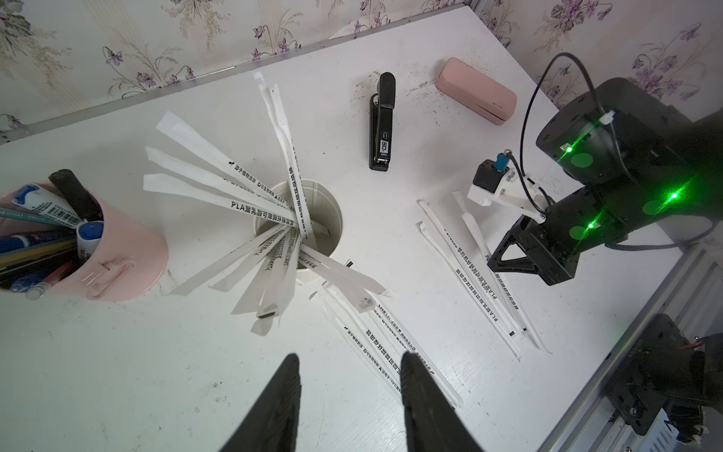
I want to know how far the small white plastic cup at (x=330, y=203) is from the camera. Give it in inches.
11.6 inches.
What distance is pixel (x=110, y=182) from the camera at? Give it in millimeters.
346 millimeters.
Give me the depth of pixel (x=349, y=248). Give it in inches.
15.0 inches.
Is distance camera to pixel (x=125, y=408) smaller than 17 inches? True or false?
True.
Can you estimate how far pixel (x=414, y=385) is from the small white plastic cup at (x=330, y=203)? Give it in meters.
0.229 meters.
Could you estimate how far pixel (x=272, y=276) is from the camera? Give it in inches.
7.6 inches.
